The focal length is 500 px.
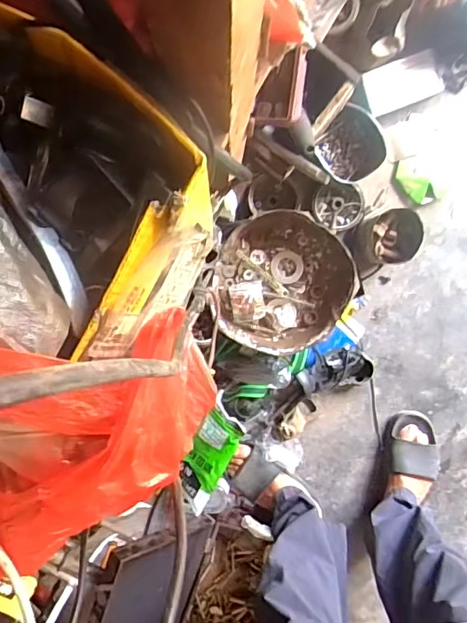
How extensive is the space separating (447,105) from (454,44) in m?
0.129

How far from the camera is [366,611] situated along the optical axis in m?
1.162

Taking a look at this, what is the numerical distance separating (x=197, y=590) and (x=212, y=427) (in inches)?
16.48

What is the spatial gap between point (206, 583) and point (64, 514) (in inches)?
37.17

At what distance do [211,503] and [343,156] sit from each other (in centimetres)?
74.6

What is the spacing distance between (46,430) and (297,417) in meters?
0.816

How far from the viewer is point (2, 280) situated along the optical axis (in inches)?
10.79

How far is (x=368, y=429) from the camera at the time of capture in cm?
109.6

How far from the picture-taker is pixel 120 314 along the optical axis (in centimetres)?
30.9

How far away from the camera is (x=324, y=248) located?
0.946 meters

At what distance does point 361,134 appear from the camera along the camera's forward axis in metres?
0.918

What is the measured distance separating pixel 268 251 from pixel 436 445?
568 millimetres

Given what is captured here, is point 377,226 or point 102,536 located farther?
point 102,536

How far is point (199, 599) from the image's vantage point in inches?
44.66

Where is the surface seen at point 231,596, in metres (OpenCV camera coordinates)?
(-0.005, 0.650, 1.133)

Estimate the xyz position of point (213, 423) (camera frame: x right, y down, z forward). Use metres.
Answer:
(-0.041, 0.226, 1.006)

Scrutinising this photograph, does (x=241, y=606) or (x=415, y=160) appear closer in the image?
(x=415, y=160)

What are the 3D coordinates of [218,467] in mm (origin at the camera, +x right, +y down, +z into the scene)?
(-31, 317, 1013)

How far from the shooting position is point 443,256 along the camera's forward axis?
1.032 meters

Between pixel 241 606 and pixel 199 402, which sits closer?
pixel 199 402

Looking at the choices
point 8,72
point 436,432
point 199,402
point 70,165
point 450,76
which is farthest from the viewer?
point 436,432

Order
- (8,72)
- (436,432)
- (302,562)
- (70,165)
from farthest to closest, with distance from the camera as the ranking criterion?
(436,432) → (302,562) → (70,165) → (8,72)

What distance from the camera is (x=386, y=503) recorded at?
1.042 m
